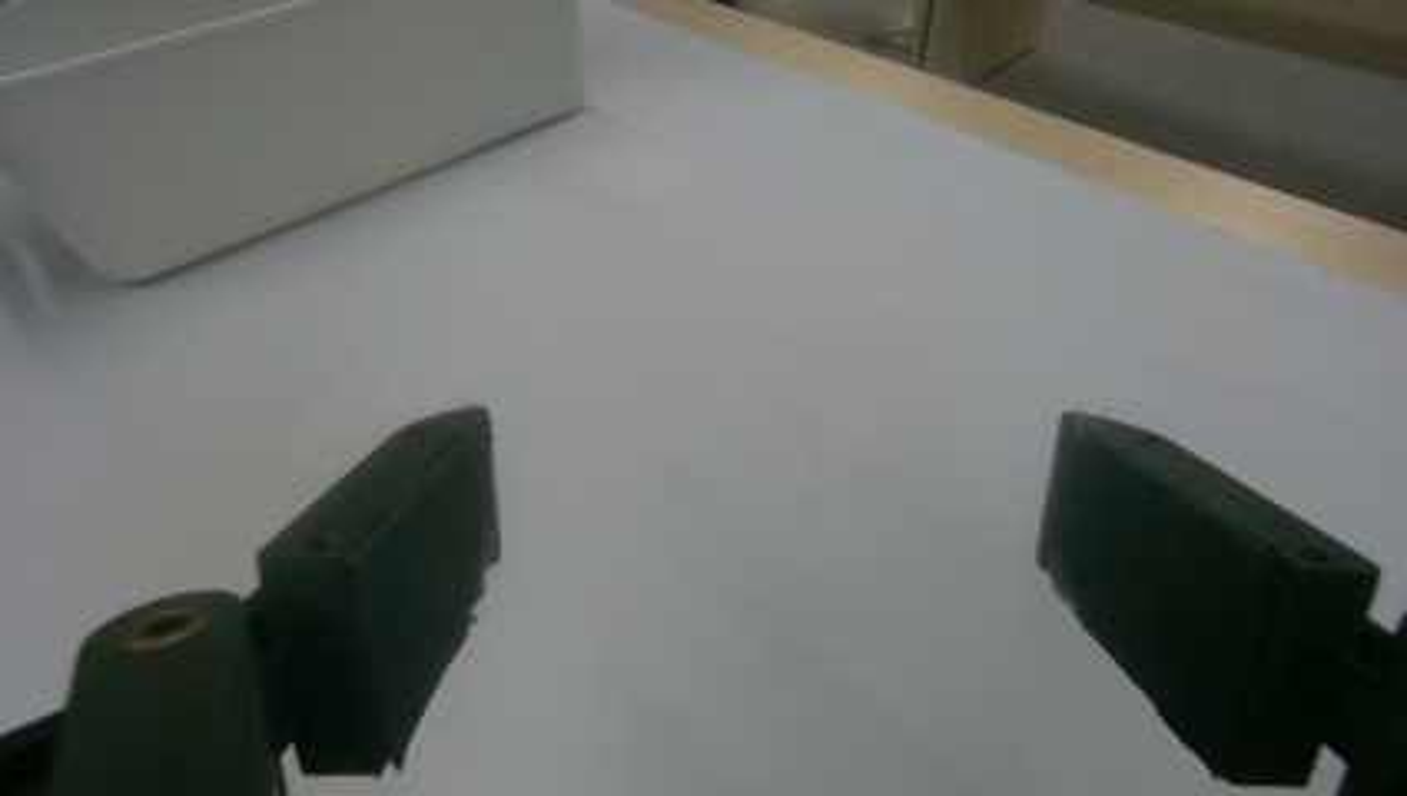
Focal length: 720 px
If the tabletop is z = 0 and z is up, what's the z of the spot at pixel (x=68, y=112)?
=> Around 7.9 cm.
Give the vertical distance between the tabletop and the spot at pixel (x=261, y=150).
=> Around 4.3 cm.
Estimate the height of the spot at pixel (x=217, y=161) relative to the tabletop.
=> Around 4.5 cm.
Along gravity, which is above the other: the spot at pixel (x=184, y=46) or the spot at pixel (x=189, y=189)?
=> The spot at pixel (x=184, y=46).
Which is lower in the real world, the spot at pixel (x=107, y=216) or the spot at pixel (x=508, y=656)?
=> The spot at pixel (x=508, y=656).
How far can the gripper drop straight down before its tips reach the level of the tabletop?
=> Around 10.8 cm.
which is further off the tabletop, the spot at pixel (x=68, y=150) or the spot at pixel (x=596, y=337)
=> The spot at pixel (x=68, y=150).
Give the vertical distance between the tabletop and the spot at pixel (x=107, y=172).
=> Around 5.5 cm.
